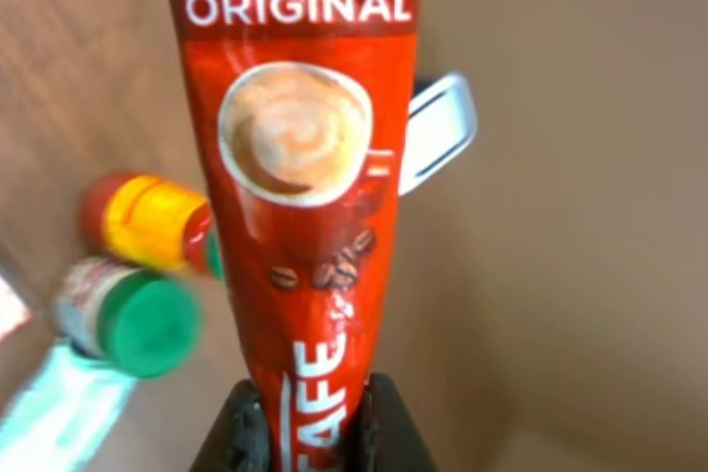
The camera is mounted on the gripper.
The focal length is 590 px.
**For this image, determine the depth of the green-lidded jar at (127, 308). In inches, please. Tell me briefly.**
The green-lidded jar at (127, 308) sits 13.9 in from the camera.

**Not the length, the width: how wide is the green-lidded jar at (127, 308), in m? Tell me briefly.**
The green-lidded jar at (127, 308) measures 0.060 m across.

